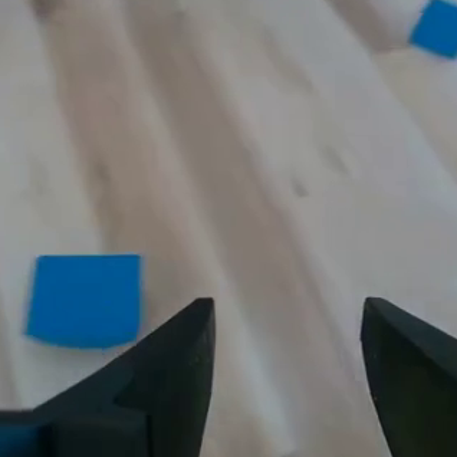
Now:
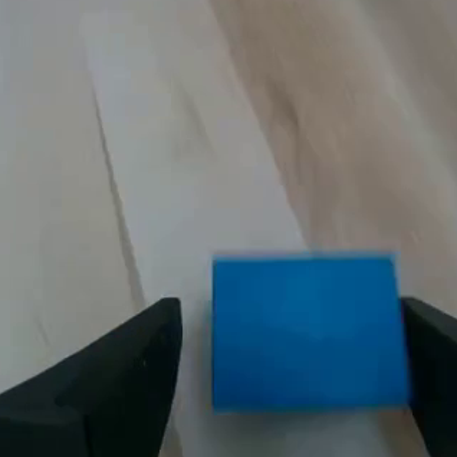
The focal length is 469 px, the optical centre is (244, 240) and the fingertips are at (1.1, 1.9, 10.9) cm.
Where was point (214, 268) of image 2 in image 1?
[38, 262]
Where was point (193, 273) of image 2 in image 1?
[25, 267]
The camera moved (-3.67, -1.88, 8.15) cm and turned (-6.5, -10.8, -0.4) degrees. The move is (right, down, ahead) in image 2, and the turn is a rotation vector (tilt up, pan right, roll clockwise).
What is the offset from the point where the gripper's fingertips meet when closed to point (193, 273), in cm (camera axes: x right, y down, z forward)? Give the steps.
Match in image 1: (25, 267)
Lens distortion: small
Corrected for the turn = (25, 267) rotated by (6.5, 10.8, 0.4) degrees = (125, 212)
Disparity in x = 125 - 193 = -68 px
Pixels from centre = 125 - 244 = -119 px
Depth = (focal length * move right - pixels from centre * move ahead) / disparity = (469 * (-3.67) - (-119) * 8.15) / (-68) = (-1721.23 - (-969.85)) / (-68) = -751.38 / (-68) = 11.0 cm
Right of the camera = (x - centre x) * depth / focal length = (193 - 244) * 11.0 / 469 = -1.2 cm
Down from the camera = (y - centre y) * depth / focal length = (273 - 240) * 11.0 / 469 = 0.8 cm
From the fingertips = (right, down, depth) - fingertips = (-1.2, 0.8, 11.0) - (1.1, 1.9, 10.9) = (-2.3, -1.1, 0.1) cm
Between the fingers? maybe
